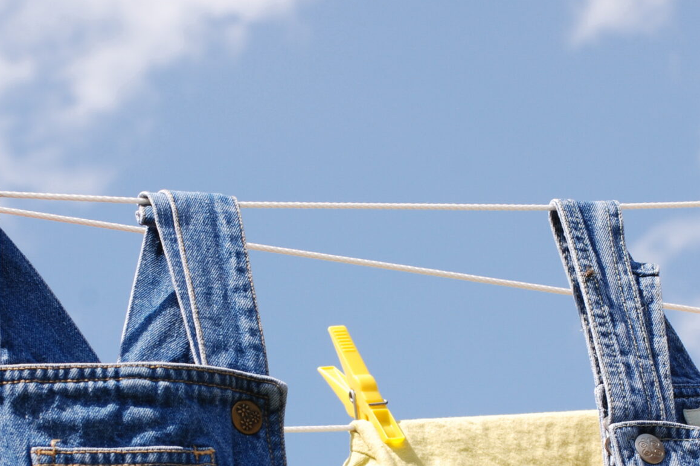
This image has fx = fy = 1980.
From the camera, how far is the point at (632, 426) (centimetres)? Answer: about 103.8cm
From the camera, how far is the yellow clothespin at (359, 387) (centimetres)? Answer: about 113.4cm
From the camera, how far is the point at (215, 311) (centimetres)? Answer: about 101.2cm
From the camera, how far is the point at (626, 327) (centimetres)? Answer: about 107.1cm
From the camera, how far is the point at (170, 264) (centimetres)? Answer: about 101.4cm
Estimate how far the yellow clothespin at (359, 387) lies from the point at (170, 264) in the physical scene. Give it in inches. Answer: about 6.5in
